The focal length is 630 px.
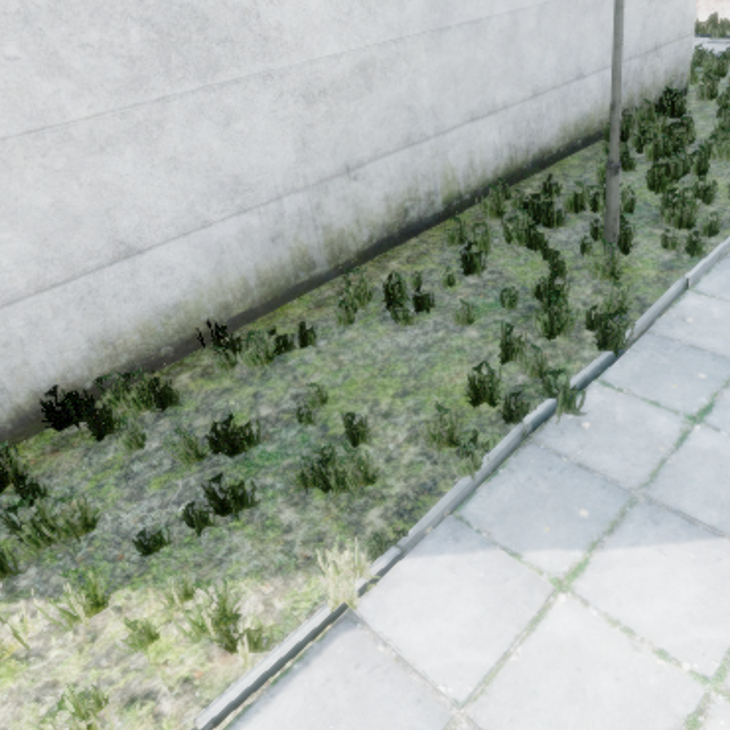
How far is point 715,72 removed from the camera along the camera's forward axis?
13.6m

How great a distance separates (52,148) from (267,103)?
214 cm

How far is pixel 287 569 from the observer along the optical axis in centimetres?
471

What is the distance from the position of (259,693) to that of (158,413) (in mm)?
3195

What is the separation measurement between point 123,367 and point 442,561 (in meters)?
4.10

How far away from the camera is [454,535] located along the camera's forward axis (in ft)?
15.0

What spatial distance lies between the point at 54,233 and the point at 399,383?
3.37m

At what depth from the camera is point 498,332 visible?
6606 mm

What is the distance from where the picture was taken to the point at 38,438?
6.56 m

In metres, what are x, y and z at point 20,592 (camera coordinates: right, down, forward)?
(-2.37, 1.58, 5.06)

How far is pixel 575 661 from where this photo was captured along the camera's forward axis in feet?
12.2

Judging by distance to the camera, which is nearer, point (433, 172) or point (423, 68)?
point (423, 68)

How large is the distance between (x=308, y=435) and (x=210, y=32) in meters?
3.98

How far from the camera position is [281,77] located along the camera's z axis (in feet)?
22.3

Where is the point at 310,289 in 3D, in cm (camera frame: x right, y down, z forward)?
(-63, -98, 808)

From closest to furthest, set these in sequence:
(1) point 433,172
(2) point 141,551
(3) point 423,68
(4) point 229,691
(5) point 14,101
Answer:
1. (4) point 229,691
2. (2) point 141,551
3. (5) point 14,101
4. (3) point 423,68
5. (1) point 433,172

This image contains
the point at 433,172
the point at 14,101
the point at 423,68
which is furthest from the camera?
the point at 433,172

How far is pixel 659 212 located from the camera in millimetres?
7999

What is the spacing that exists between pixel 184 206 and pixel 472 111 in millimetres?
4473

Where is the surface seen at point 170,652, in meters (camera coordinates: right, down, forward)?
(-1.17, 1.79, 4.40)

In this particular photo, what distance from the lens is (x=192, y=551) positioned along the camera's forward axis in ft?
16.5

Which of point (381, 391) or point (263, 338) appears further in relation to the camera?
point (263, 338)

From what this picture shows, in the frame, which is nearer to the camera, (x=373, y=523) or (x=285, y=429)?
(x=373, y=523)
